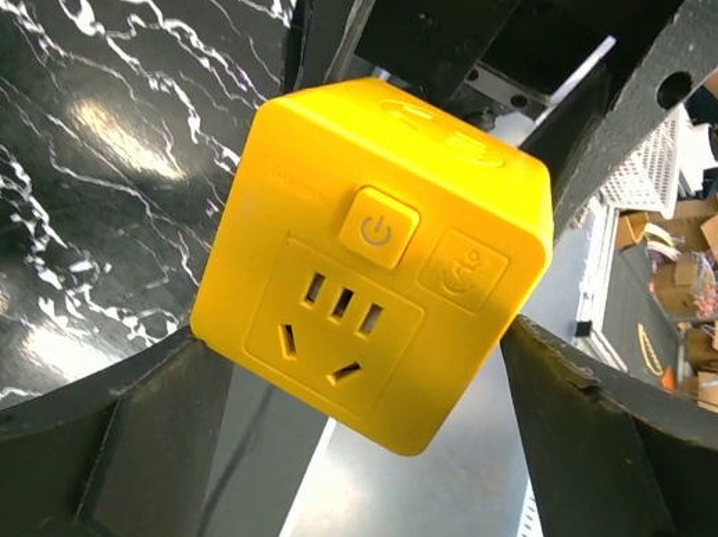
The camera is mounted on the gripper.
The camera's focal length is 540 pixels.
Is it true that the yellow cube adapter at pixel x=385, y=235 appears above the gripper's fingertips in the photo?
Yes.

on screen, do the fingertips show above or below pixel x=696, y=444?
The fingertips appear above pixel x=696, y=444 in the image.

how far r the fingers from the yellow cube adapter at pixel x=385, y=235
I estimate 0.058 metres.

